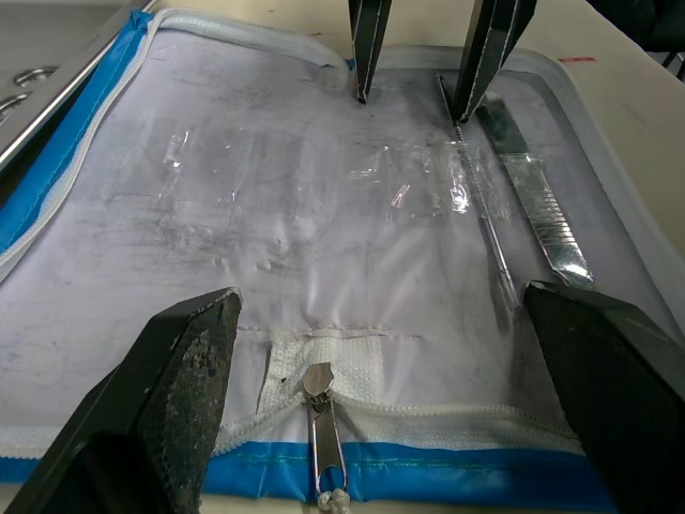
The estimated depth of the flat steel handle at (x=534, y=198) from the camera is 12.5 centimetres.
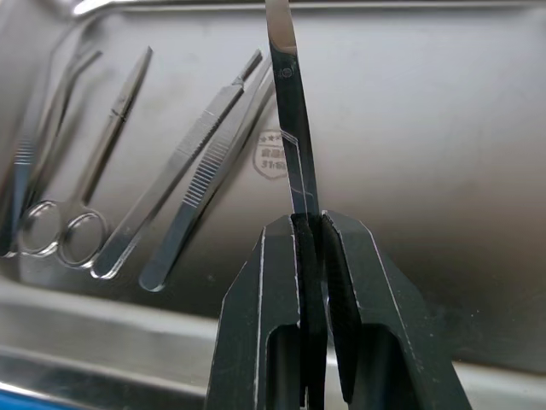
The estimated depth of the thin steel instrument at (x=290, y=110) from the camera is 9.5 centimetres.
